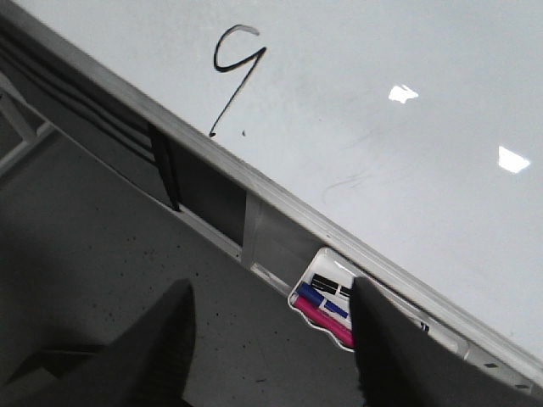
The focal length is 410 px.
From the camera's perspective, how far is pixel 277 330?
1.13m

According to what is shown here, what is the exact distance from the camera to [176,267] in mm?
1186

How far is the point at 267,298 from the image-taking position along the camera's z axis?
115.8 cm

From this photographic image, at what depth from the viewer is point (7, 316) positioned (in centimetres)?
110.3

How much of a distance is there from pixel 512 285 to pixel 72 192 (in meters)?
1.22

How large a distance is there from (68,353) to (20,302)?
288 mm

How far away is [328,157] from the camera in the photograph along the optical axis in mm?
343

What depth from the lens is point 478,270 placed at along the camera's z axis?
0.32 m

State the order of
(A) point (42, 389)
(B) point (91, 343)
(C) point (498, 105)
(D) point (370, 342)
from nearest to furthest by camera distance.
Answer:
1. (A) point (42, 389)
2. (D) point (370, 342)
3. (C) point (498, 105)
4. (B) point (91, 343)

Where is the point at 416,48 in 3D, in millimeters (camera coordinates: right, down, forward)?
(100, -103, 295)

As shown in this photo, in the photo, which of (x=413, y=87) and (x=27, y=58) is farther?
(x=27, y=58)

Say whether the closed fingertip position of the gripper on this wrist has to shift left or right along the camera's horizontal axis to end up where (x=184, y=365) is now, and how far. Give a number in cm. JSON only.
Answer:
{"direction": "left", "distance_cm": 2.2}

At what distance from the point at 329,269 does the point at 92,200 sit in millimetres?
969

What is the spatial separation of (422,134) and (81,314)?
3.569 feet

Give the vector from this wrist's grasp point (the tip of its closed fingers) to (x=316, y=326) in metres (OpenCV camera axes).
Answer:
(0.046, 0.119, 0.360)

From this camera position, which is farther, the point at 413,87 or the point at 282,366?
the point at 282,366

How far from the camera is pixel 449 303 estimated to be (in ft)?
1.11

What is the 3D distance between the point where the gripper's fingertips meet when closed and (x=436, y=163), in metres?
0.24

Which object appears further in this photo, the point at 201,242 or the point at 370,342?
the point at 201,242

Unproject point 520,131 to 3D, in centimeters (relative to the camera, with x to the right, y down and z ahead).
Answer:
(16.8, -4.3, 28.6)

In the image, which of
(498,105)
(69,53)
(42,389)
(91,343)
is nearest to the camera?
(42,389)

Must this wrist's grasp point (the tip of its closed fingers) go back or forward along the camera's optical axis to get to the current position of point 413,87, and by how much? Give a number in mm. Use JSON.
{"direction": "forward", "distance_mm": 186}

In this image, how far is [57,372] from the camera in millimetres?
888

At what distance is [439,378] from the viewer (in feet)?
0.22

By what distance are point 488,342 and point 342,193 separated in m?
0.17

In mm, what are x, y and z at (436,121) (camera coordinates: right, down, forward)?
(118, -53, 305)

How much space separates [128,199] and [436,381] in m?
1.27
